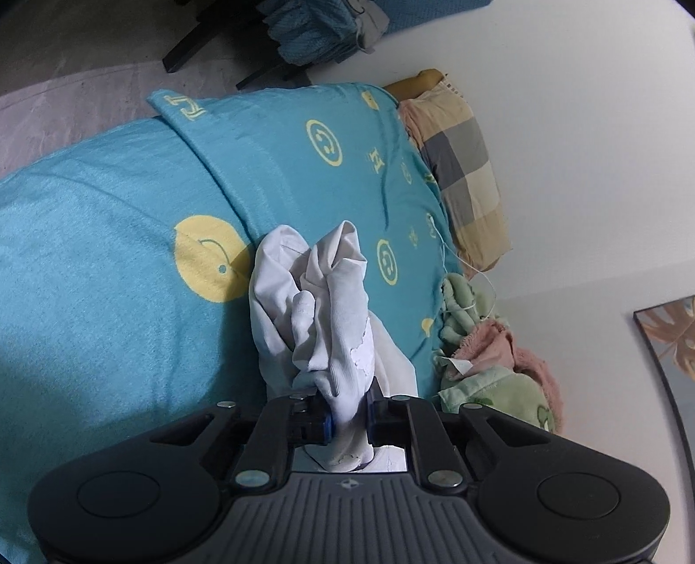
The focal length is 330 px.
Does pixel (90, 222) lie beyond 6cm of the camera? yes
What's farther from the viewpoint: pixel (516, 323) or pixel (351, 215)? pixel (516, 323)
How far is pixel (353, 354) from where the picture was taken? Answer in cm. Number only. 12.4
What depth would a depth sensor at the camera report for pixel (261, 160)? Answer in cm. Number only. 28.9
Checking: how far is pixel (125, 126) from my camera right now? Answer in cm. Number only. 19.6
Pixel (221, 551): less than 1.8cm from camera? no
